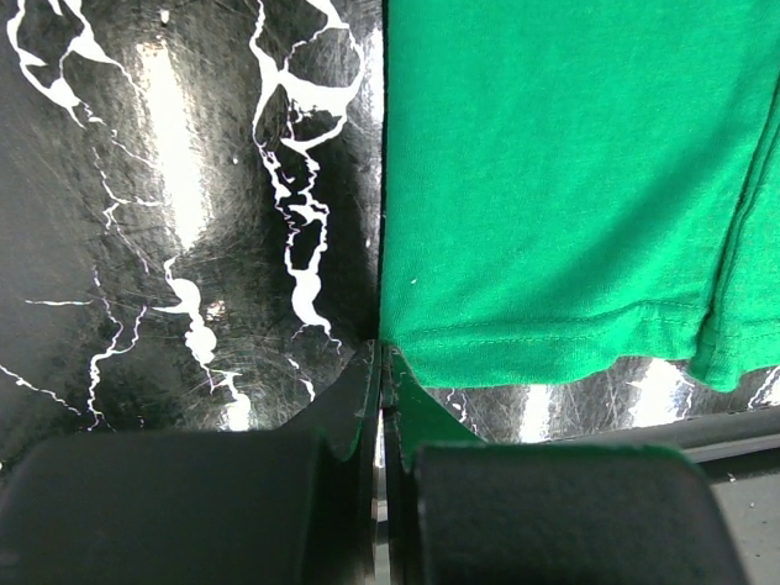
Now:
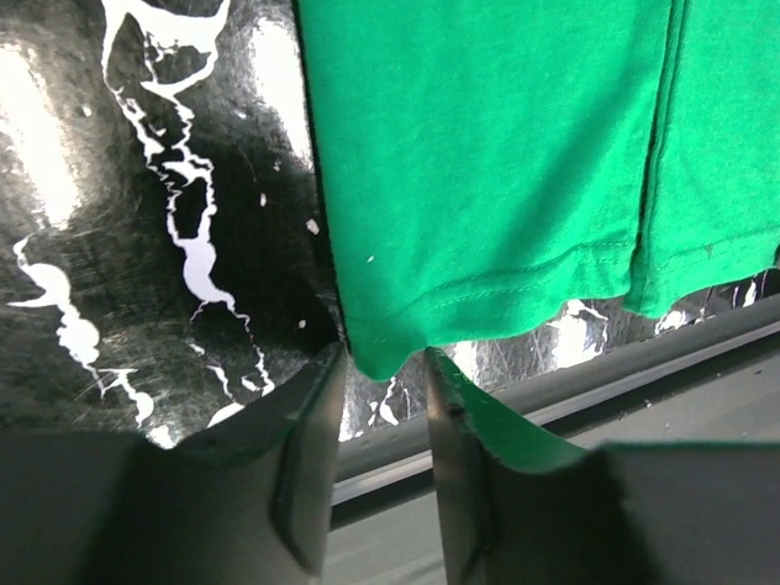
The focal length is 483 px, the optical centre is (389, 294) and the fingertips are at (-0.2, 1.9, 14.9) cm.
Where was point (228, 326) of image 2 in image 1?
[323, 347]
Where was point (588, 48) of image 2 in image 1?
[680, 104]
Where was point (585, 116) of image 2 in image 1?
[668, 172]
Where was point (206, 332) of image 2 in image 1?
[303, 350]
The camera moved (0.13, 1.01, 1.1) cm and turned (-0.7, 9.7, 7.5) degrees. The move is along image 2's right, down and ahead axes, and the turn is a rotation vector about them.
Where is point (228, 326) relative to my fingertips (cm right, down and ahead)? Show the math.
In image 1: (323, 347)
Lens distortion: small
Corrected for the turn = (323, 347) rotated by (0.7, -9.7, -7.5) degrees = (245, 357)
Disparity in y = 357 - 326 = 31 px
Pixels from centre = 357 - 294 = 63 px
Depth = (focal length * move down - pixels from centre * move ahead) / disparity = (483 * 1.01 - 63 * 1.1) / 31 = (487.83 - 69.3) / 31 = 418.53 / 31 = 13.5 cm
Right of the camera = (x - centre x) * depth / focal length = (228 - 389) * 13.5 / 483 = -4.5 cm
Down from the camera = (y - centre y) * depth / focal length = (326 - 294) * 13.5 / 483 = 0.9 cm
From the fingertips = (right, down, depth) - fingertips = (-4.5, 0.9, 13.5) - (-0.2, 1.9, 14.9) = (-4.3, -1.0, -1.4) cm
Would closing now pinch that exact spot? maybe
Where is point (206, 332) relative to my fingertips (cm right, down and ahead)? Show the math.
In image 1: (303, 350)
Lens distortion: small
Corrected for the turn = (303, 350) rotated by (0.7, -9.7, -7.5) degrees = (224, 363)
Disparity in y = 363 - 332 = 31 px
Pixels from centre = 363 - 294 = 69 px
Depth = (focal length * move down - pixels from centre * move ahead) / disparity = (483 * 1.01 - 69 * 1.1) / 31 = (487.83 - 75.9) / 31 = 411.93 / 31 = 13.3 cm
Right of the camera = (x - centre x) * depth / focal length = (206 - 389) * 13.3 / 483 = -5.0 cm
Down from the camera = (y - centre y) * depth / focal length = (332 - 294) * 13.3 / 483 = 1.0 cm
From the fingertips = (right, down, depth) - fingertips = (-5.0, 1.0, 13.3) - (-0.2, 1.9, 14.9) = (-4.8, -0.9, -1.6) cm
Would closing now pinch that exact spot? maybe
